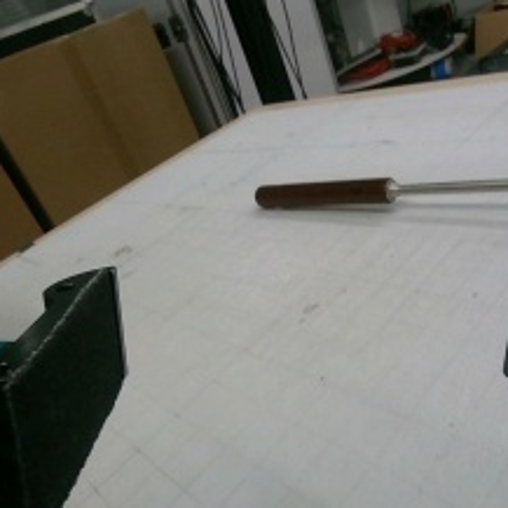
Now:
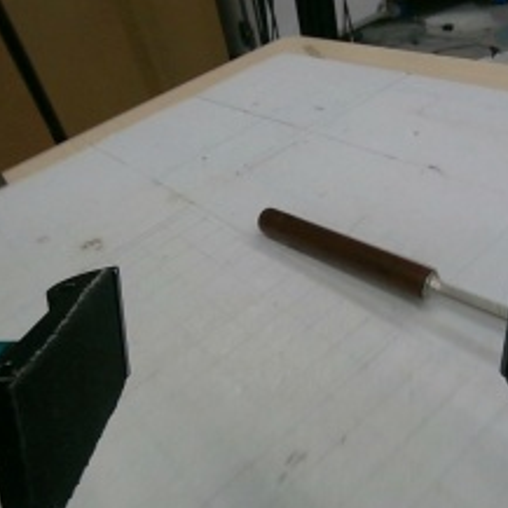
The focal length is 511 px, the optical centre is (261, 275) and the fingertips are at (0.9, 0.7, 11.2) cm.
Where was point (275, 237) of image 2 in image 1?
[270, 206]
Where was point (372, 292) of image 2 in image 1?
[350, 214]
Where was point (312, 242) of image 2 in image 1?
[298, 195]
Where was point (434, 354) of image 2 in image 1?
[404, 232]
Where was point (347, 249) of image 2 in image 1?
[325, 189]
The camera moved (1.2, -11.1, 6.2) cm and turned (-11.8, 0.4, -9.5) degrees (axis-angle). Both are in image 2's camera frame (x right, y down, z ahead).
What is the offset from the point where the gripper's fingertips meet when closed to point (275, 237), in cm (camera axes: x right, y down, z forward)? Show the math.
In image 1: (270, 206)
Lens distortion: small
With the camera's turn undone = (270, 206) rotated by (11.8, -0.4, 9.5) degrees = (288, 97)
Shift in y = 97 − 237 = -140 px
Pixels from centre = 97 − 275 = -178 px
Depth = (focal length × move down − pixels from centre × move ahead) / shift = (511 × (-11.1) − (-178) × 6.2) / (-140) = (-5672.1 − (-1103.6)) / (-140) = -4568.5 / (-140) = 32.6 cm
Right of the camera = (x − centre x) × depth / focal length = (275 − 261) × 32.6 / 511 = 0.9 cm
Down from the camera = (y − centre y) × depth / focal length = (237 − 275) × 32.6 / 511 = -2.4 cm
Offset = (right, down, depth) − fingertips = (0.9, -2.4, 32.6) − (0.9, 0.7, 11.2) = (0.0, -3.1, 21.4) cm
Between the fingers? no
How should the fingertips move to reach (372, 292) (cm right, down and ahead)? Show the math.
In image 1: (350, 214)
Lens distortion: small
With the camera's turn undone = (350, 214) rotated by (11.8, -0.4, 9.5) degrees = (368, 120)
Shift in y = 120 − 292 = -172 px
Pixels from centre = 120 − 275 = -155 px
Depth = (focal length × move down − pixels from centre × move ahead) / shift = (511 × (-11.1) − (-155) × 6.2) / (-172) = (-5672.1 − (-961)) / (-172) = -4711.1 / (-172) = 27.4 cm
Right of the camera = (x − centre x) × depth / focal length = (372 − 261) × 27.4 / 511 = 6.0 cm
Down from the camera = (y − centre y) × depth / focal length = (292 − 275) × 27.4 / 511 = 0.9 cm
Offset = (right, down, depth) − fingertips = (6.0, 0.9, 27.4) − (0.9, 0.7, 11.2) = (5.1, 0.2, 16.2) cm
Between the fingers? no
